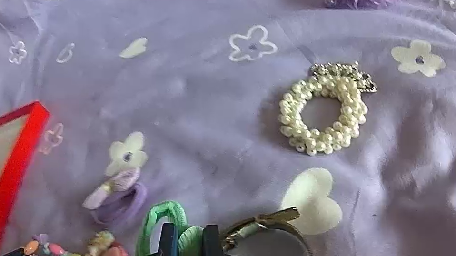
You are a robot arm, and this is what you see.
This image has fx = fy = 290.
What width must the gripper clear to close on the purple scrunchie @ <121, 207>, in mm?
23 millimeters
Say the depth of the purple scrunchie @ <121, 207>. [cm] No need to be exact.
20 centimeters
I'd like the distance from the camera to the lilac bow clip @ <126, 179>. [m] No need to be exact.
0.20 meters
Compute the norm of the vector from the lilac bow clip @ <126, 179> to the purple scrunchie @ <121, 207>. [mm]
20 millimeters
